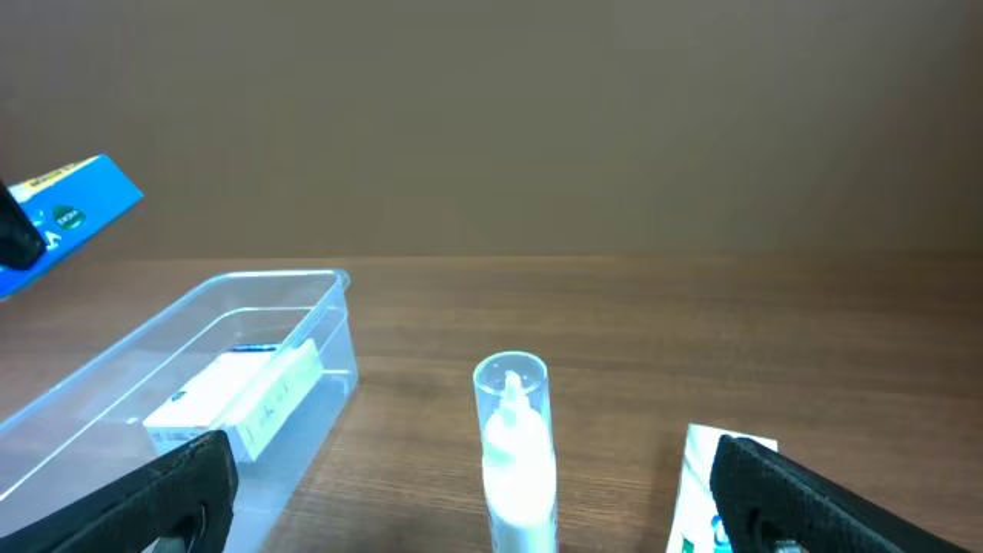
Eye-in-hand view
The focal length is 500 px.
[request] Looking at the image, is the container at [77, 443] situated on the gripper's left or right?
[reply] left
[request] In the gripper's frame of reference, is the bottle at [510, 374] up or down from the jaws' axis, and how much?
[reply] down: 4.5 centimeters
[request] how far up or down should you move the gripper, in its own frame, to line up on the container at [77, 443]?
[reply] down: 14.9 centimeters
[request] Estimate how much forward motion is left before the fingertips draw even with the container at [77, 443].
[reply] 16.0 centimeters
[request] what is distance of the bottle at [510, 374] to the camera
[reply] 19.4 centimeters
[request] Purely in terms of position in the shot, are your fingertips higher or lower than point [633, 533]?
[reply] higher
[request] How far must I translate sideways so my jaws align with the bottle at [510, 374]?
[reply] right: 0.9 centimeters
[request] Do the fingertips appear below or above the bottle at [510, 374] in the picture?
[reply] below
